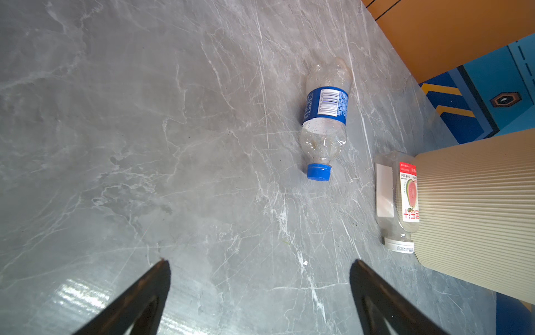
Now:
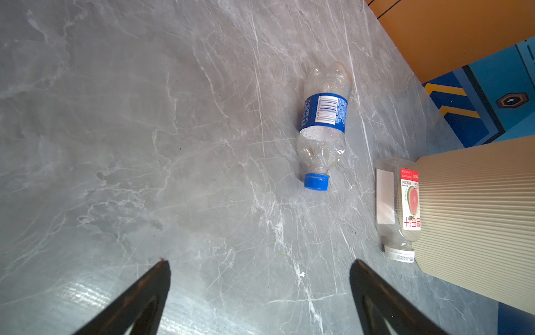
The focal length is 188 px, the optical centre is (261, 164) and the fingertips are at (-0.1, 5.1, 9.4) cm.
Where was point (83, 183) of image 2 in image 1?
[97, 167]
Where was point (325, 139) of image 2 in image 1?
[328, 129]
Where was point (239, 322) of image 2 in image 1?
[245, 307]
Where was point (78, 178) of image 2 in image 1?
[93, 161]
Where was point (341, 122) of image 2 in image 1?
[342, 114]
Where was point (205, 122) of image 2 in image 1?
[213, 113]
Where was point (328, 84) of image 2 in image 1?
[330, 78]
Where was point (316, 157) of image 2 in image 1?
[318, 149]
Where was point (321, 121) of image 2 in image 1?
[323, 113]
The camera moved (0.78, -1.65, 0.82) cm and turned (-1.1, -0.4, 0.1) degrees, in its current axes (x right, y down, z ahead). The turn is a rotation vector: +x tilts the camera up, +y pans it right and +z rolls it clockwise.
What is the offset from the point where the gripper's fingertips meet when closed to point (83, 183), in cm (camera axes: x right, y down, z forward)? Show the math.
In image 1: (97, 167)
Lens distortion: small
Corrected for the turn = (97, 167) rotated by (1.1, 0.4, -0.1) degrees = (99, 164)
Shift in y = 164 - 183 = -19 px
Pixels from centre = 164 - 164 = 0 px
Depth = (focal length × move down - pixels from centre × move ahead) / shift = (188 × (-1.65) - 0 × 0.82) / (-19) = (-310.2 - 0) / (-19) = -310.2 / (-19) = 16.3 cm
Right of the camera = (x - centre x) × depth / focal length = (83 - 261) × 16.3 / 188 = -15.4 cm
Down from the camera = (y - centre y) × depth / focal length = (183 - 164) × 16.3 / 188 = 1.6 cm
Offset = (right, down, depth) - fingertips = (-15.4, 1.6, 16.3) - (-0.1, 5.1, 9.4) = (-15.3, -3.5, 6.9) cm
Between the fingers? no
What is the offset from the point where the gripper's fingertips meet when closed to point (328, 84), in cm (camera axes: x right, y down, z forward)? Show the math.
In image 1: (330, 78)
Lens distortion: small, but non-square pixels can throw off triangulation
Estimated depth ≈ 24.1 cm
Right of the camera ≈ 8.7 cm
Down from the camera ≈ -9.6 cm
Offset = (right, down, depth) - fingertips = (8.7, -9.6, 24.1) - (-0.1, 5.1, 9.4) = (8.8, -14.7, 14.7) cm
Between the fingers? no
